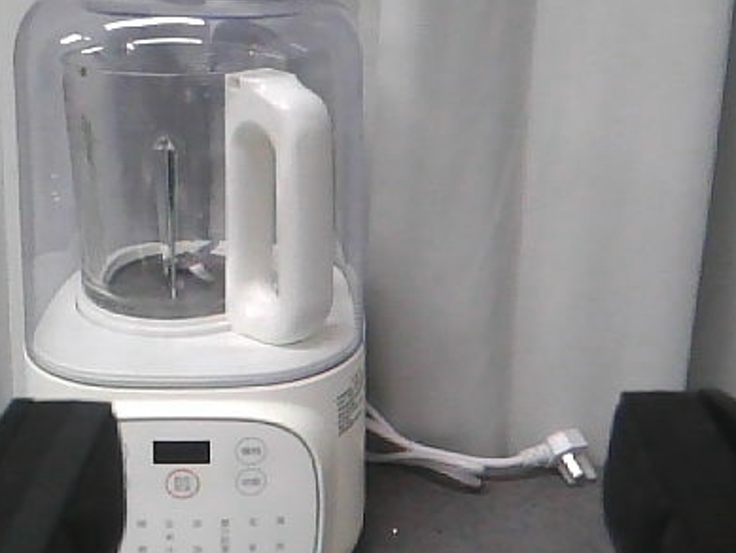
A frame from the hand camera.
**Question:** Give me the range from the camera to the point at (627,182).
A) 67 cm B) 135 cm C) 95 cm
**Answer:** A) 67 cm

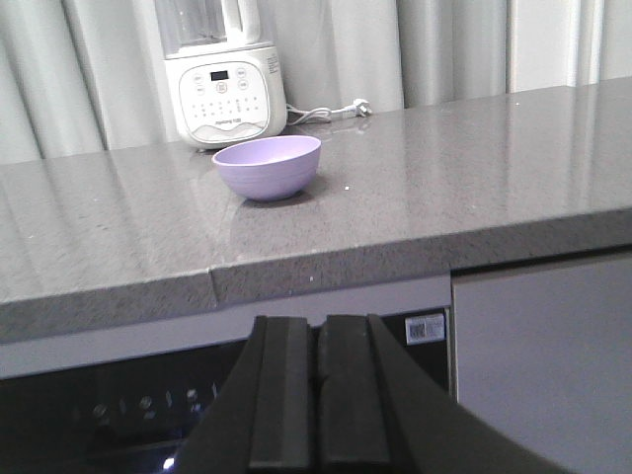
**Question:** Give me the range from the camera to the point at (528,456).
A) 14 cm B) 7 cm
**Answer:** B) 7 cm

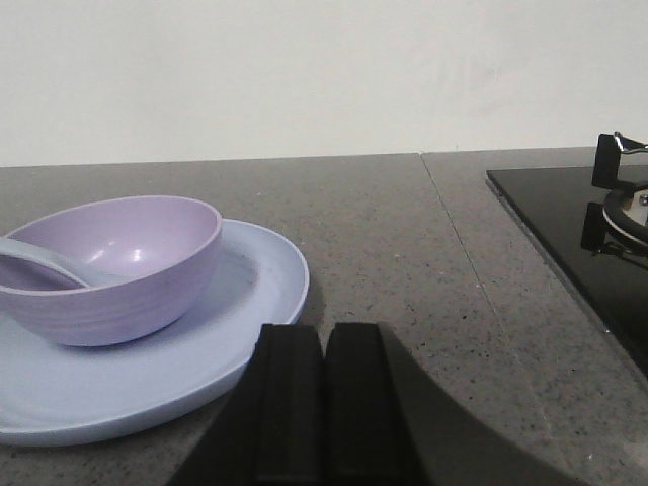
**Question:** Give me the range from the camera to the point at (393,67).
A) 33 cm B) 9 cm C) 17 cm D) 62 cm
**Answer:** D) 62 cm

